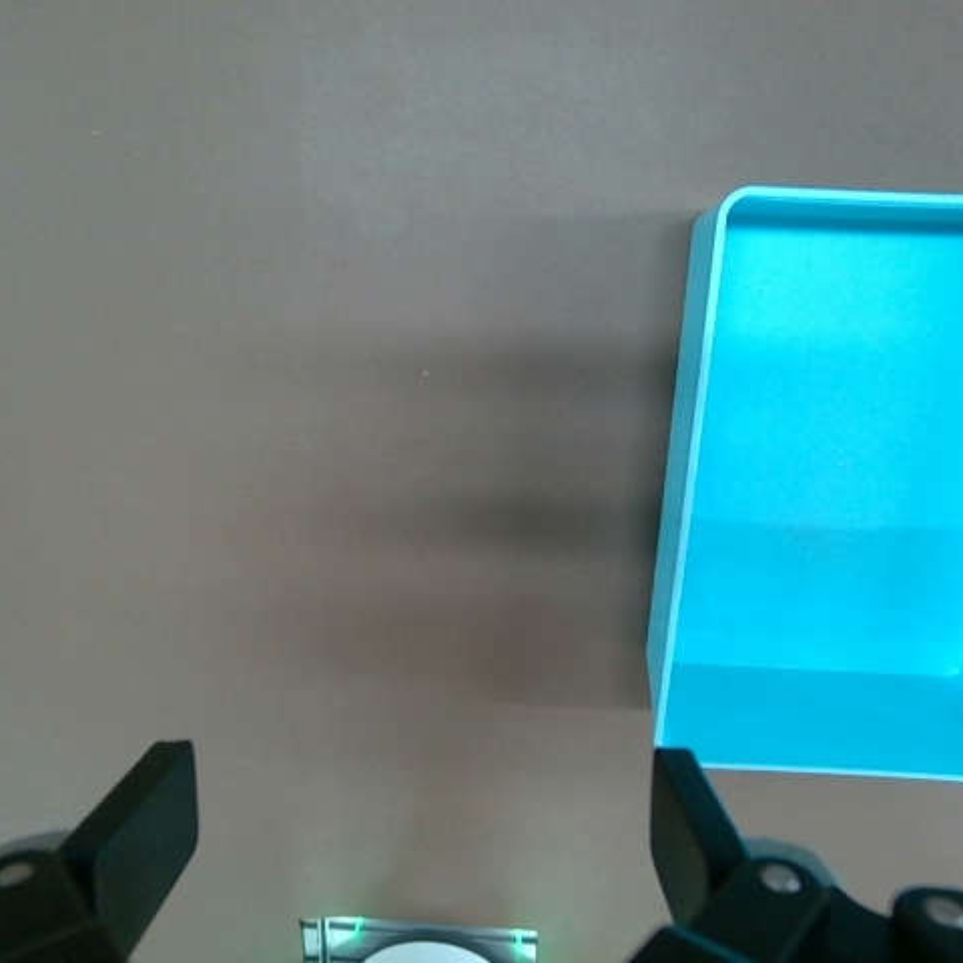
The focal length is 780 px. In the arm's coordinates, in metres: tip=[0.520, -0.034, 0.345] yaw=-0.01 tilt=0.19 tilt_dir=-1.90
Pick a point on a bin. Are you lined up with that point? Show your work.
Bin: pixel (699, 683)
Spot straight below the gripper: (492, 417)
Offset right in the picture ≈ 0.139 m
Offset up in the picture ≈ -0.177 m
Picture right, in the arm's axes = (cos(yaw), sin(yaw)) = (cos(-0.01), sin(-0.01)) = (1.000, -0.010)
Picture up, in the arm's axes = (-sin(yaw), cos(yaw)) = (0.010, 1.000)
Move = offset right × picture right + offset up × picture up = 0.139 × (1.000, -0.010) + (-0.177) × (0.010, 1.000) = (0.137, -0.178) m
Target = tip + move = (0.520, -0.034) + (0.137, -0.178) = (0.657, -0.212) m
Distance to move = √(0.137² + (-0.178)²) = 0.225 m
Lined up (within 0.02 m)? 0.225 ≥ 0.02, so no
